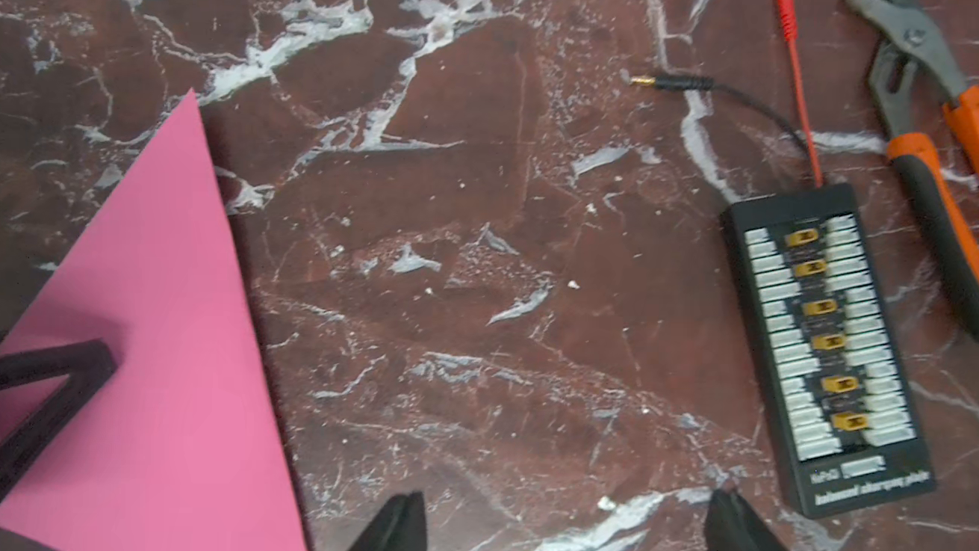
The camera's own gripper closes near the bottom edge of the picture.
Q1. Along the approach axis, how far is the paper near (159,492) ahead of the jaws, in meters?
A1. about 0.097 meters

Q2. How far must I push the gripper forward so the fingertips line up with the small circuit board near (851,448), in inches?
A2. about 4.3 inches

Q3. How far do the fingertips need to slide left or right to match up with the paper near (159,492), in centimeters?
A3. 19.1 centimeters to the left

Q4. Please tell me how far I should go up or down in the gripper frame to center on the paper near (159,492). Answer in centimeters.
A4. 12.1 centimeters down

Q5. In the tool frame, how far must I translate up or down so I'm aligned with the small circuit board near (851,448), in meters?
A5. 0.106 meters down

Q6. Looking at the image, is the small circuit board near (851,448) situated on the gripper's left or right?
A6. right

